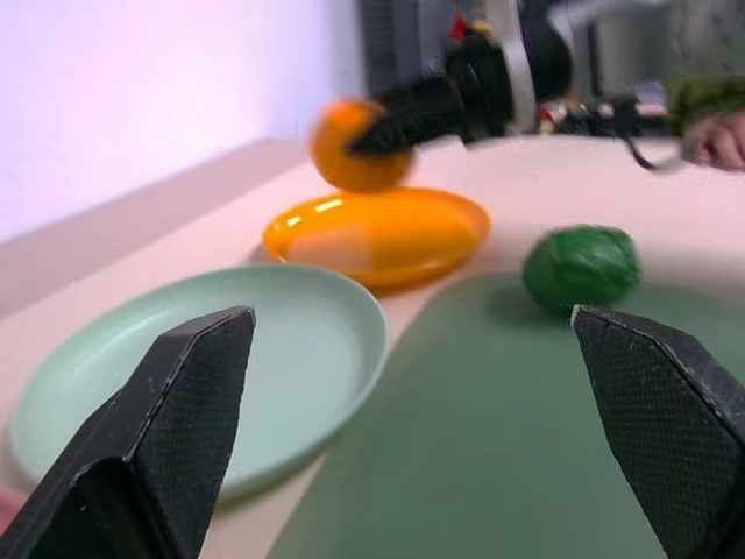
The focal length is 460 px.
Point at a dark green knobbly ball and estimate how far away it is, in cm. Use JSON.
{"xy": [583, 264], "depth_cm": 26.1}
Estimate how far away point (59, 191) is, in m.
0.58
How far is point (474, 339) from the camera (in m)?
0.27
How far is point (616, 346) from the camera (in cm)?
8.4
